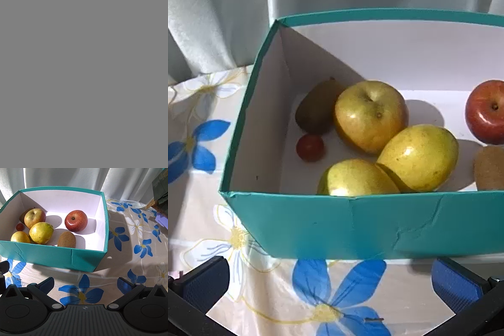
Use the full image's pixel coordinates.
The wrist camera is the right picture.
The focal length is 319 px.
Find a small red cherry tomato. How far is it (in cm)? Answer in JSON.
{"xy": [310, 147], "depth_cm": 30.5}
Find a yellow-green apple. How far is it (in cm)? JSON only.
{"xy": [369, 114], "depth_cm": 26.9}
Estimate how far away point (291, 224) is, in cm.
20.1
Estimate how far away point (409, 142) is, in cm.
24.3
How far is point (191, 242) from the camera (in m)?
0.285
